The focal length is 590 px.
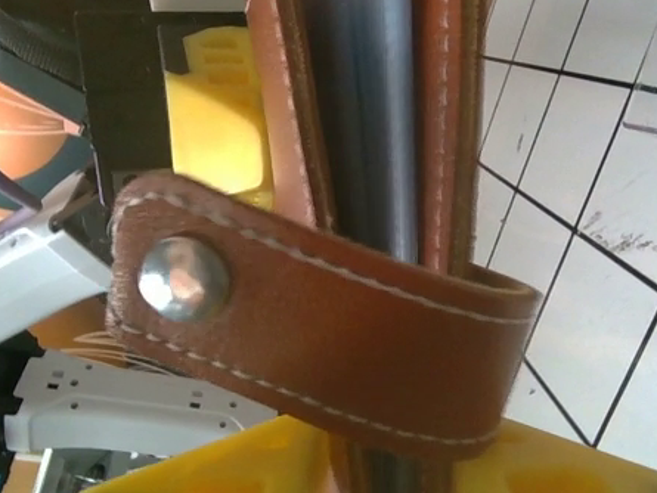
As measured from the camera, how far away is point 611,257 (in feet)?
1.122

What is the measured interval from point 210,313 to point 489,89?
564 mm

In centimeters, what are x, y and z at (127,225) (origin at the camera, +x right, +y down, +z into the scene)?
(-2.2, -0.2, 6.6)

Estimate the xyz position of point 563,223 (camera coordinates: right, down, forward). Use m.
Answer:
(0.166, -0.016, 0.400)

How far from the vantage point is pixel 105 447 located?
0.467 meters

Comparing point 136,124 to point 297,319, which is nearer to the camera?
point 297,319

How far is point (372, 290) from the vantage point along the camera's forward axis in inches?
2.40

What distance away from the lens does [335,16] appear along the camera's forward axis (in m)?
0.073

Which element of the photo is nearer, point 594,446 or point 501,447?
point 501,447

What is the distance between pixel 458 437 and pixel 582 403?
316 millimetres

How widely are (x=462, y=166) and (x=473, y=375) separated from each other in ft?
0.080

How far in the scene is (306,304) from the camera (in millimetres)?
62

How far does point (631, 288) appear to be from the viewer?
1.053 feet

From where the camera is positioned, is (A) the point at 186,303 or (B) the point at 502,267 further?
(B) the point at 502,267

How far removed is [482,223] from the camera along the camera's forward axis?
1.737 ft

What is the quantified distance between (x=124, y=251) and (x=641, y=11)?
1.315 feet

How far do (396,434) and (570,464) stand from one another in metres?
0.023

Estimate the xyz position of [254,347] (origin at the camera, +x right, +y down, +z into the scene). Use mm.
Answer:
(-8, 11, 65)

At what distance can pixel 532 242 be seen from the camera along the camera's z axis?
0.435 m

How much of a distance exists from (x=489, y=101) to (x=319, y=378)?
1.814 ft

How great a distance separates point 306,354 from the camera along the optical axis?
0.064 metres

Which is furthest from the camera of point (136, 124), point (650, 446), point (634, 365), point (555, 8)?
point (555, 8)

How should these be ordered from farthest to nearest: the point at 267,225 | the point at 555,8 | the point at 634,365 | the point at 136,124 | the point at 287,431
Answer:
the point at 555,8 > the point at 634,365 > the point at 136,124 > the point at 287,431 > the point at 267,225
